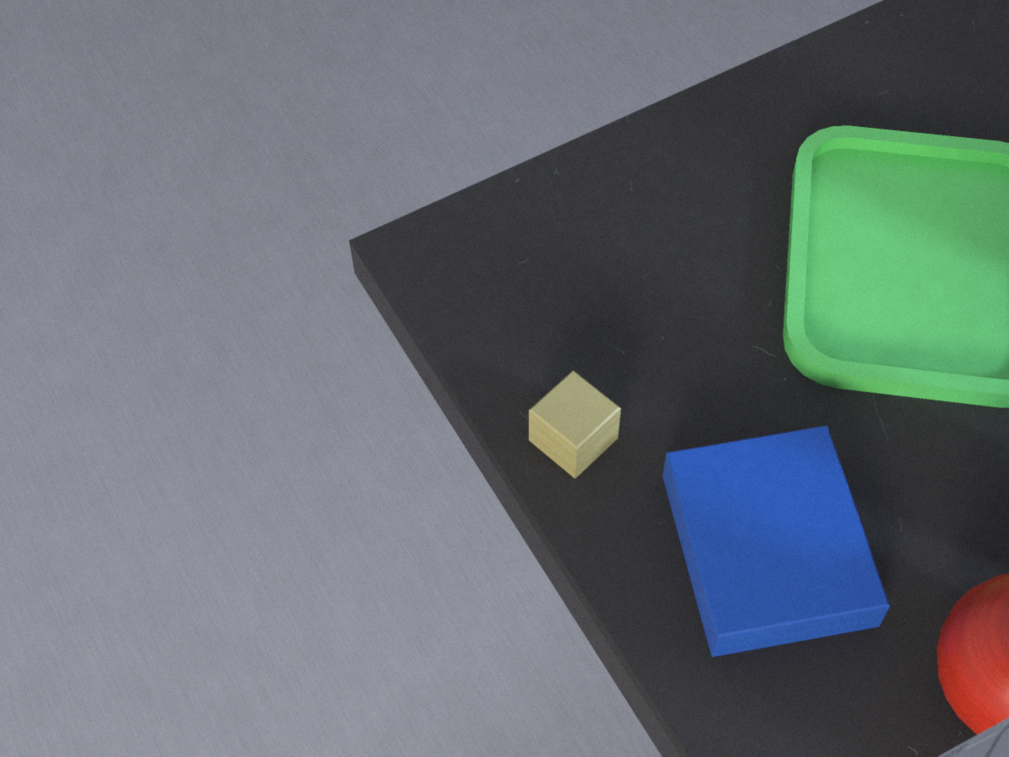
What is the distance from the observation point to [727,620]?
54.7cm

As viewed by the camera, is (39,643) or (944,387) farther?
(39,643)

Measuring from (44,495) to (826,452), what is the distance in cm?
120.6

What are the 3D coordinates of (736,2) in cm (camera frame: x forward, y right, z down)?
(198.8, 31.8, -51.4)

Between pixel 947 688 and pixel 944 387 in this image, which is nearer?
pixel 947 688

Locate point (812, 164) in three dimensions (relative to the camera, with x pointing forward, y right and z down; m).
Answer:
(0.687, 0.146, -0.101)

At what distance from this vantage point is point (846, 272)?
2.146ft

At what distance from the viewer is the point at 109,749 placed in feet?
4.762

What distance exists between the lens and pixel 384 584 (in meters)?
1.541

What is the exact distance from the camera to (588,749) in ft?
4.738

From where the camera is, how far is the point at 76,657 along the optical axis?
4.933ft

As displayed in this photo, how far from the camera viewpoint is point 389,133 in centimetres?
187.3

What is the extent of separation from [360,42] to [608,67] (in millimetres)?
336

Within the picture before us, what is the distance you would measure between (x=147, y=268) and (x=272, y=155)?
0.224 m

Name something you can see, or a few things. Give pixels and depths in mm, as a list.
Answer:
- block [573,424]: 587 mm

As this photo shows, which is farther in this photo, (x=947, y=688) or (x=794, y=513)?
(x=794, y=513)

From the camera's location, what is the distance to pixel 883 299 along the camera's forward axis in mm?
646

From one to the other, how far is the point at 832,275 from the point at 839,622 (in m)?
0.172
